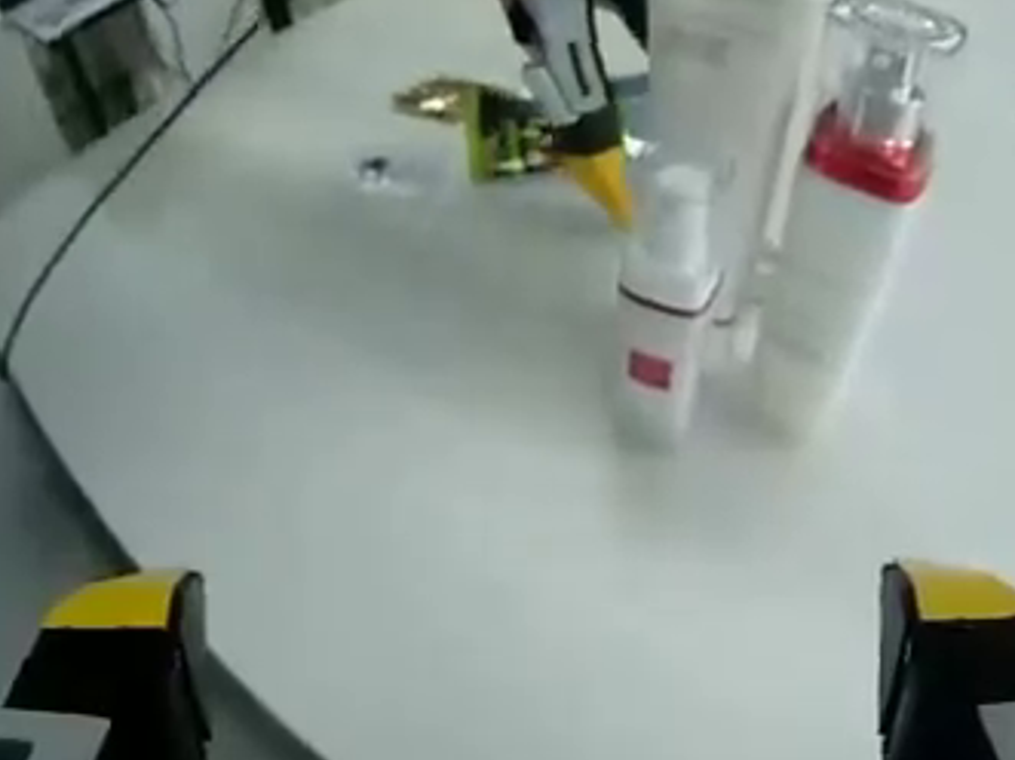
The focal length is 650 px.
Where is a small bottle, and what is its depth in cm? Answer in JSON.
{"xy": [670, 280], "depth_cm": 18.4}
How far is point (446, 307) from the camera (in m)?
0.313
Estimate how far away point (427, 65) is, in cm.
52.4
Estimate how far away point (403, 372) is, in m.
0.285
